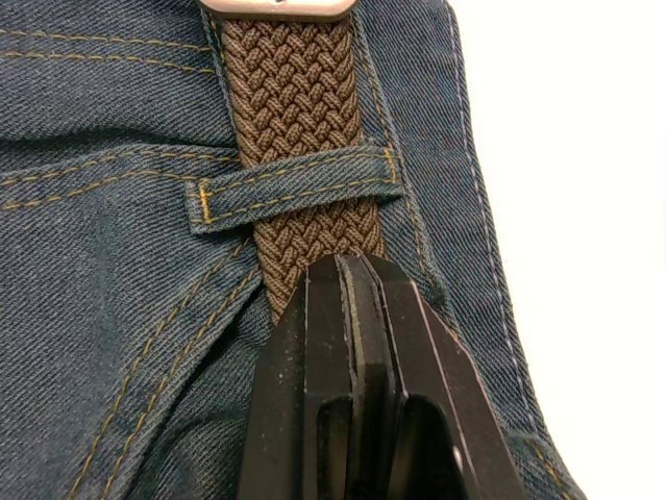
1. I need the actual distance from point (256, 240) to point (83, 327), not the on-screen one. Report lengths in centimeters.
4.2
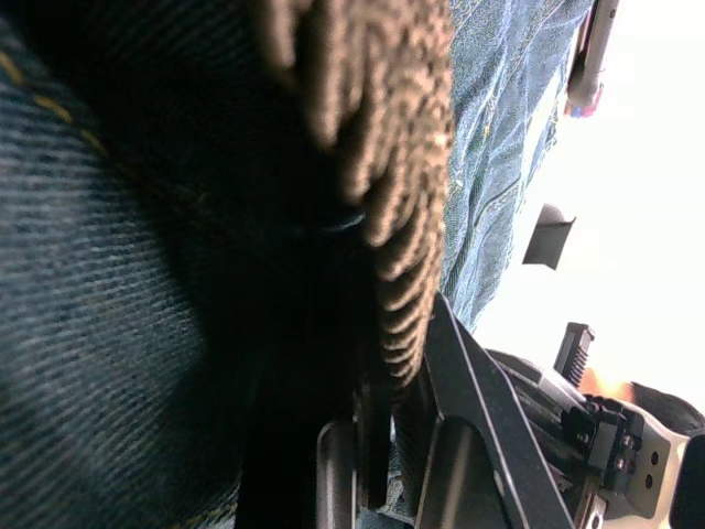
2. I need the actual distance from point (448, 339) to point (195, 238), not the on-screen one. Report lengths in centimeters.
4.2
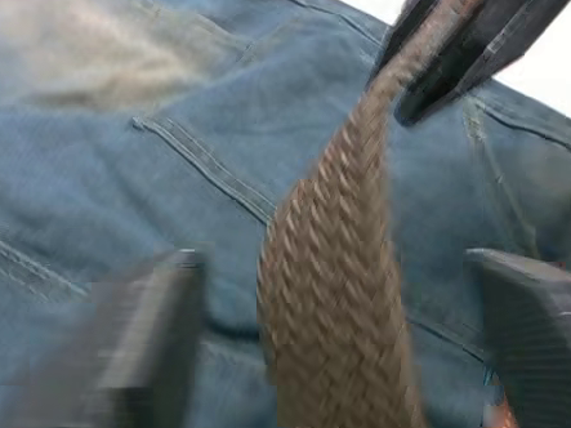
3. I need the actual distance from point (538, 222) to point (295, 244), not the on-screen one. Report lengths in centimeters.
17.9
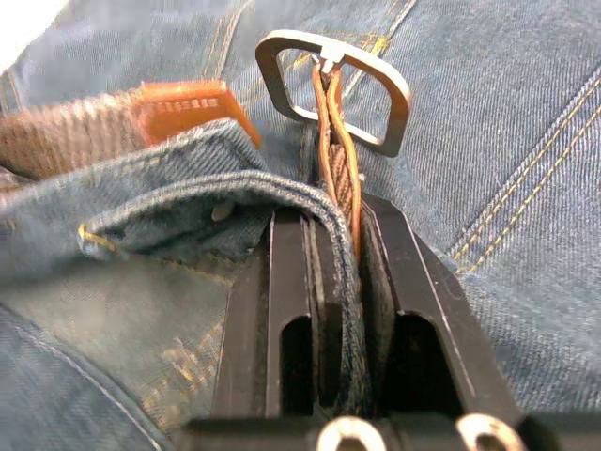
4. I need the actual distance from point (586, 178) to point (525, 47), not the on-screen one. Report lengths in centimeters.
5.6
